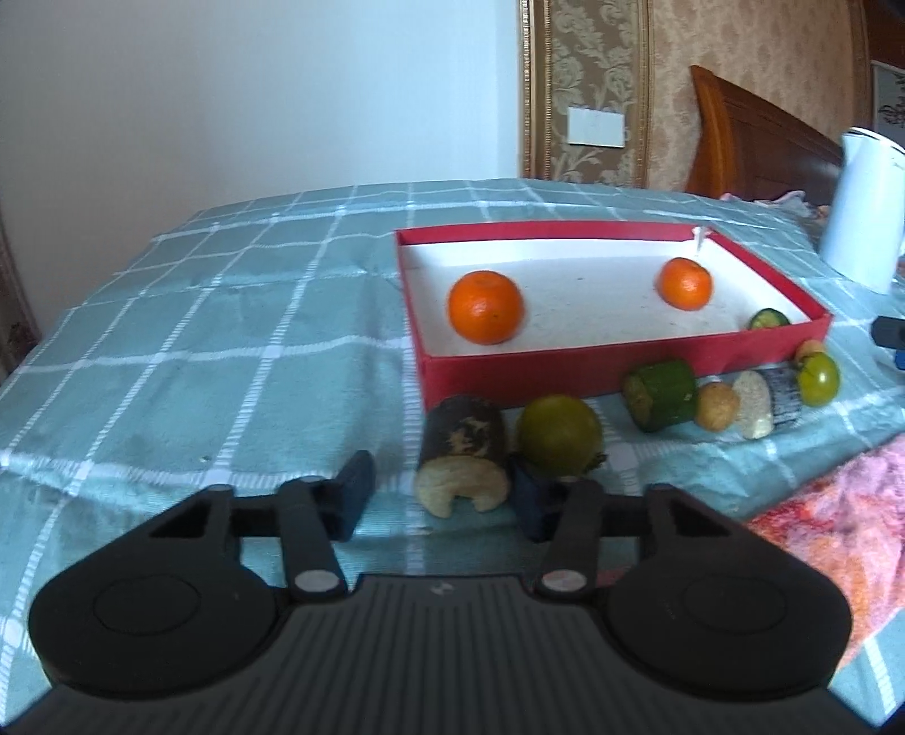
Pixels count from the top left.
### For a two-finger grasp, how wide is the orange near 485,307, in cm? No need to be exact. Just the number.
4

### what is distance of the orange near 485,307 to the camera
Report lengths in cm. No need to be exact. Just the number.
22

